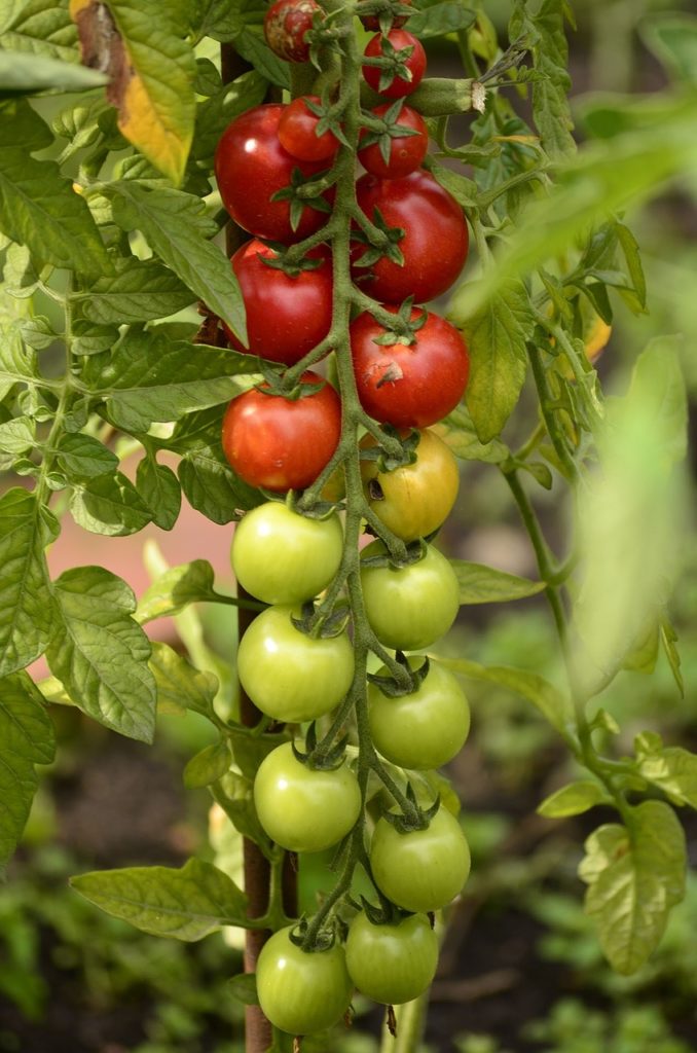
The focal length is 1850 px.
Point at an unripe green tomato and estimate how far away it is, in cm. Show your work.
Location: (293, 667)
Edge pixels: (243, 638), (343, 696)
Size in pixels = sqrt((343 - 243)^2 + (696 - 638)^2) = 116 px
Physical size: about 2.8 cm
Distance from the camera = focal length * physical size / size in pixels = 1850 * 2.8 / 116 = 44.7 cm
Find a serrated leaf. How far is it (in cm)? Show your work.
Location: (168, 897)
Edge pixels: (71, 884), (246, 906)
Size in pixels = sqrt((246 - 71)^2 + (906 - 884)^2) = 176 px
Physical size: about 5.0 cm
Distance from the camera = focal length * physical size / size in pixels = 1850 * 5.0 / 176 = 52.6 cm
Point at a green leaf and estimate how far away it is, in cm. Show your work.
Location: (103, 651)
Edge pixels: (76, 569), (131, 737)
Size in pixels = sqrt((131 - 76)^2 + (737 - 569)^2) = 177 px
Physical size: about 4.4 cm
Distance from the camera = focal length * physical size / size in pixels = 1850 * 4.4 / 177 = 46.0 cm
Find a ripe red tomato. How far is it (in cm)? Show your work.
Location: (262, 177)
Edge pixels: (242, 114), (285, 244)
Size in pixels = sqrt((285 - 242)^2 + (244 - 114)^2) = 137 px
Physical size: about 3.4 cm
Distance from the camera = focal length * physical size / size in pixels = 1850 * 3.4 / 137 = 45.9 cm
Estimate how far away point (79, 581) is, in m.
0.47
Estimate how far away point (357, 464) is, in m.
0.44
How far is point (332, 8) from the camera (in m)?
0.44
